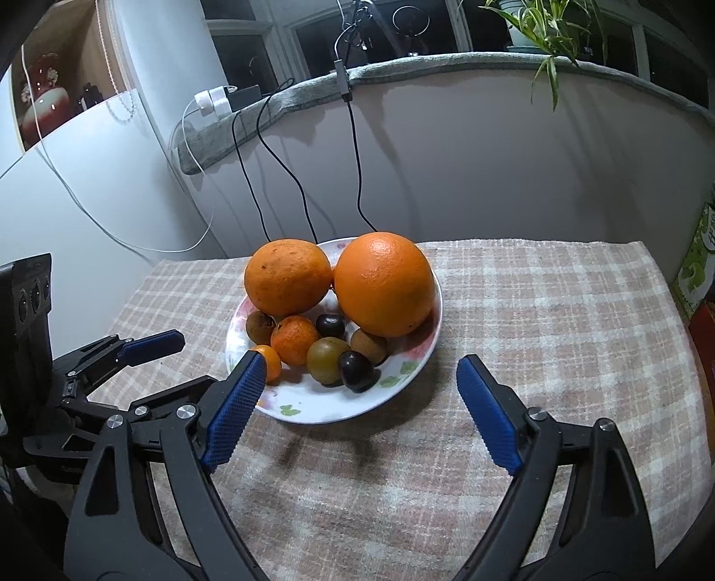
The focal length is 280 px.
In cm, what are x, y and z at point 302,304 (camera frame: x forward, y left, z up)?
(19.9, 4.2, -1.6)

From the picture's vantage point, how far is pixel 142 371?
0.828 feet

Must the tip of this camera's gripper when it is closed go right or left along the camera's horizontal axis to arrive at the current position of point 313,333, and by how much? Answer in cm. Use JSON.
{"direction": "left", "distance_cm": 3.4}

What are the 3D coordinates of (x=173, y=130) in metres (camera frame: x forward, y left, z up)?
(0.458, 0.433, 0.353)

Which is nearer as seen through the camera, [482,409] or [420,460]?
[482,409]

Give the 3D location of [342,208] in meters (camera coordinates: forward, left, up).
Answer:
(0.487, 0.030, 0.134)

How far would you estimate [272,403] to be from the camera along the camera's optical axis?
0.524ft

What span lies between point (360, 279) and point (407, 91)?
0.311 metres

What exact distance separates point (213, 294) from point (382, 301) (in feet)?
0.867

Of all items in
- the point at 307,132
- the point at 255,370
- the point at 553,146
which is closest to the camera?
the point at 255,370

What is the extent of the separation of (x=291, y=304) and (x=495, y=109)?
1.193 feet

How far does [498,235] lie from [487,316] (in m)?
0.298

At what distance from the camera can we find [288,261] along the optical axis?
194 millimetres

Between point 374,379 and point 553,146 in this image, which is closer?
point 374,379

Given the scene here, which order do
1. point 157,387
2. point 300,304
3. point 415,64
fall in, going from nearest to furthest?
point 300,304 → point 157,387 → point 415,64

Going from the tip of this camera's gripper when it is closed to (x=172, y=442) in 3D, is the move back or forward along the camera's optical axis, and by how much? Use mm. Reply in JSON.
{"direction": "back", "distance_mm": 76}

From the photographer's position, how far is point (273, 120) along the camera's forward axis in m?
0.372

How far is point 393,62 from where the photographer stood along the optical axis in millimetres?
283

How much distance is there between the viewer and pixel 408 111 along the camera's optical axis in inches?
13.14

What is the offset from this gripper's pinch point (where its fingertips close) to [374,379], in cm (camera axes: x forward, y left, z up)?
(3.8, -0.8, -2.5)

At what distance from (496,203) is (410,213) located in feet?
0.489

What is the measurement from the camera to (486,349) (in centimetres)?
17.9

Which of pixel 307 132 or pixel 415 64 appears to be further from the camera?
pixel 307 132

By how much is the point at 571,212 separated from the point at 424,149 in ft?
0.910

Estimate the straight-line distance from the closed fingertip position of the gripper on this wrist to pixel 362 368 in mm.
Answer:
32

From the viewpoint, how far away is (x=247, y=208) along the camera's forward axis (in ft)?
1.769

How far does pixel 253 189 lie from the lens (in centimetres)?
49.9
